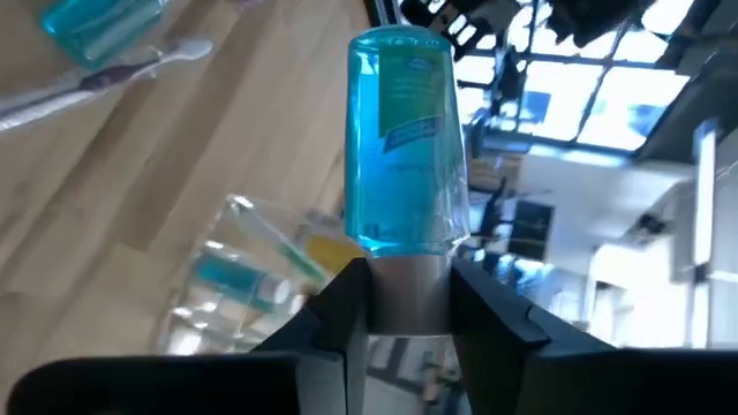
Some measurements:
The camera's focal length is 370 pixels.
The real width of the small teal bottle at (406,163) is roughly 29 mm.
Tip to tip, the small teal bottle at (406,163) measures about 59 mm.
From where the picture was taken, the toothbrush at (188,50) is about 304 mm away.
